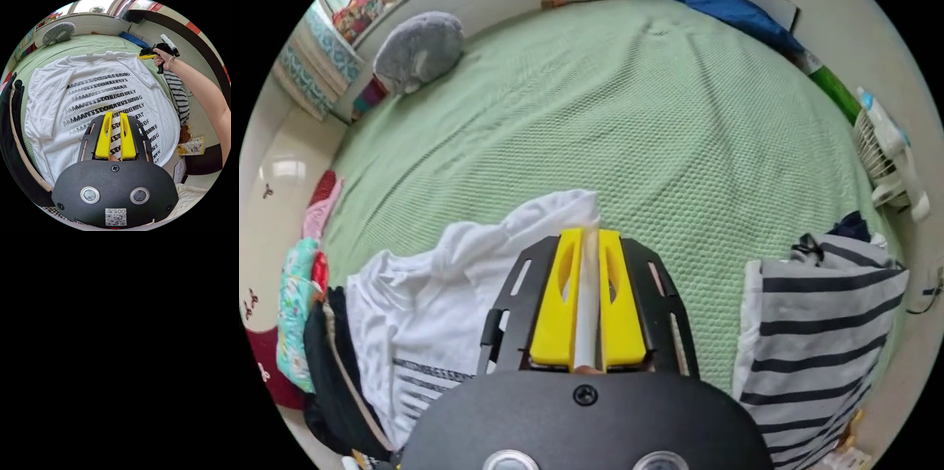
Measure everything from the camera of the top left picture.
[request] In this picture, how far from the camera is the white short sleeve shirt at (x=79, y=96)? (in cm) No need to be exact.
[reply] approximately 20 centimeters
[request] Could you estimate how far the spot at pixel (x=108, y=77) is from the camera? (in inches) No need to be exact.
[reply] approximately 10 inches
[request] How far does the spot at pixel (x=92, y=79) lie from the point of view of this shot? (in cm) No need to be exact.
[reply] approximately 23 centimeters
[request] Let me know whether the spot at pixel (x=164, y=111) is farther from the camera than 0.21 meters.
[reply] yes
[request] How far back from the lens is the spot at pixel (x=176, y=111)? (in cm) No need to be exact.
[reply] approximately 35 centimeters
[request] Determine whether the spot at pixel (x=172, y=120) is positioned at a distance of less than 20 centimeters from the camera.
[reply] no
